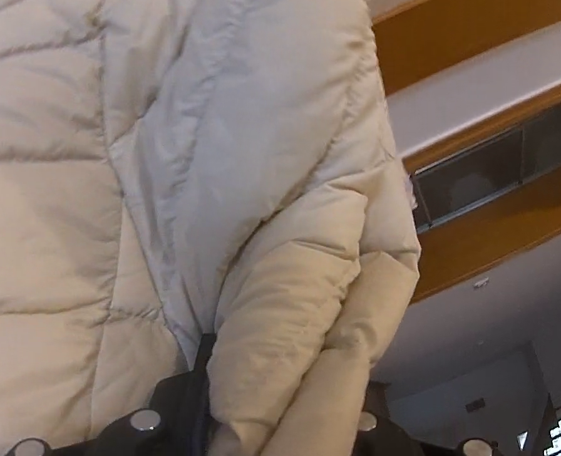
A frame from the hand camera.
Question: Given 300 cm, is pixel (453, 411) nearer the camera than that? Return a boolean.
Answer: false

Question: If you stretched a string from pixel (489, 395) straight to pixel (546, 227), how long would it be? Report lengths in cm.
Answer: 344.3

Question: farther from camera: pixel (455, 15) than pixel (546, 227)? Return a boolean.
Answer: false

